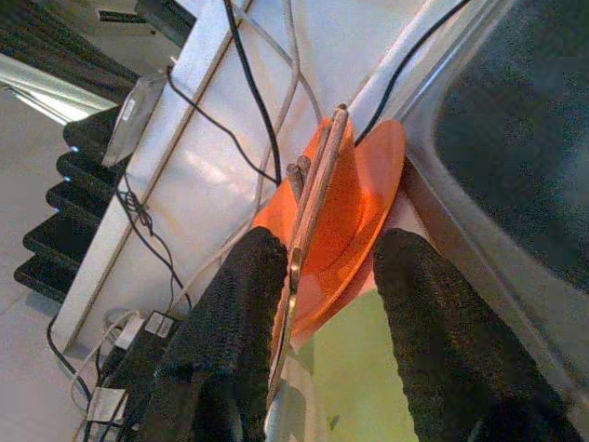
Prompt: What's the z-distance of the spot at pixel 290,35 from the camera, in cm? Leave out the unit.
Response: 37.2

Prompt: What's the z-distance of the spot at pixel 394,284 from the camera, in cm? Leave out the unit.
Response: 8.9

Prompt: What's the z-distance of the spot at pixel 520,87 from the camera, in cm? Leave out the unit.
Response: 34.0

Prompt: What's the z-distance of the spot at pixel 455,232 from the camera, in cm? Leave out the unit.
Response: 21.3

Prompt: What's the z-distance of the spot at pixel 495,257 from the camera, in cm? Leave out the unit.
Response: 17.6

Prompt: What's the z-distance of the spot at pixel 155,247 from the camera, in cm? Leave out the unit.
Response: 56.7

